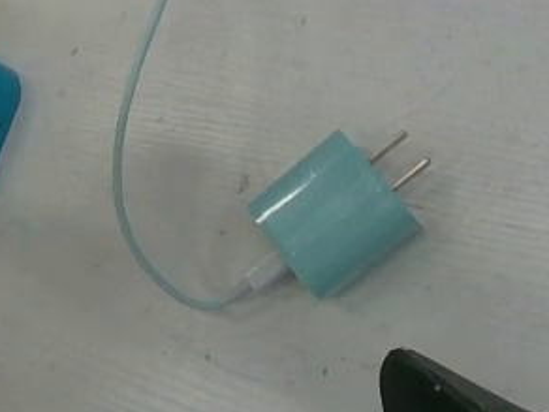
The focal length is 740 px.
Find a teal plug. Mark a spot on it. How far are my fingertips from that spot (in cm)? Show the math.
Where the fingertips would meet: pixel (167, 368), depth ≈ 14.9 cm
Teal plug: pixel (333, 215), depth ≈ 24.2 cm
Forward = object depth - fingertip depth = 24.2 - 14.9 = 9.3 cm
Right of the fingertips ≈ 5.3 cm
Down from the fingertips ≈ -3.9 cm
Distance = √(forward² + right² + down²) = √(9.3² + 5.3² + (-3.9)²) = 11.4 cm
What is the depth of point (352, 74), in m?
0.27
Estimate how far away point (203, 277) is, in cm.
29.0
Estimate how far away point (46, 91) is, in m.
0.33
